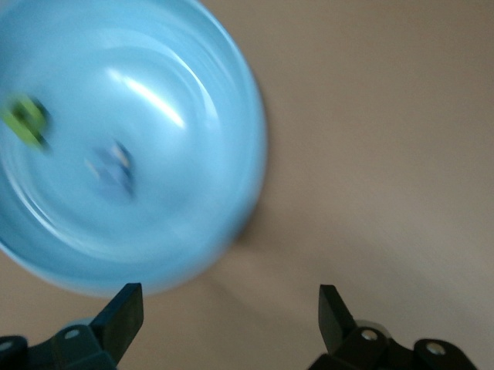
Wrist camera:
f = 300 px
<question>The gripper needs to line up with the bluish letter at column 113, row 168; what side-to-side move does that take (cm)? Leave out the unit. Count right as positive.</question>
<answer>-8.1</answer>
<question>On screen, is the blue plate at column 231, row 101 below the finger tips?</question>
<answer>no</answer>
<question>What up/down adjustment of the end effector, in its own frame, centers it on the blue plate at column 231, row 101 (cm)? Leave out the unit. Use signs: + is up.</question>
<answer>11.5</answer>
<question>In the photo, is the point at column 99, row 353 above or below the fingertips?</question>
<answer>below</answer>
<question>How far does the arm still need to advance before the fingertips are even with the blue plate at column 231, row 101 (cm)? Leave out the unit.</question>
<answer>3.5</answer>
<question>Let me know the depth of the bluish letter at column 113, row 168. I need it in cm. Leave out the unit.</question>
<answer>20.0</answer>
